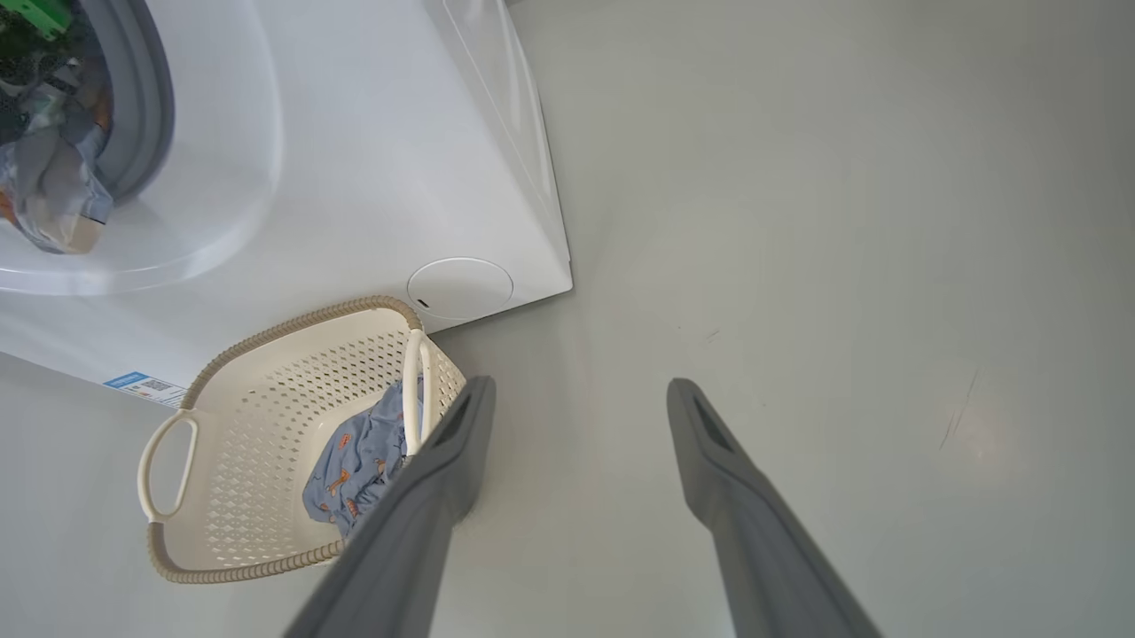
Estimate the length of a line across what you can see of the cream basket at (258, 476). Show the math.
Physical span ≈ 27.7 cm
Opposite edges: (178, 582), (395, 299)
Span in the image = sqrt((395 - 178)^2 + (582 - 299)^2) = 357 px
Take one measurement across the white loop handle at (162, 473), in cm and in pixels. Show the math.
Physical span ≈ 9.9 cm
Opposite edges: (151, 522), (178, 410)
Span in the image = sqrt((178 - 151)^2 + (522 - 410)^2) = 115 px
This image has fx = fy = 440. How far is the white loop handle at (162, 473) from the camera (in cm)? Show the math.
Depth = focal length * physical span / span in the image = 440 * 9.9 / 115 = 37.9 cm
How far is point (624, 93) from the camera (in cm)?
61.5
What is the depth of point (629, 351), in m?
0.435
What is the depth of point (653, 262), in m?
0.473
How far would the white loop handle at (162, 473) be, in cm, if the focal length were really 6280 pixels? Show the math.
Depth = focal length * physical span / span in the image = 6280 * 9.9 / 115 = 540.6 cm
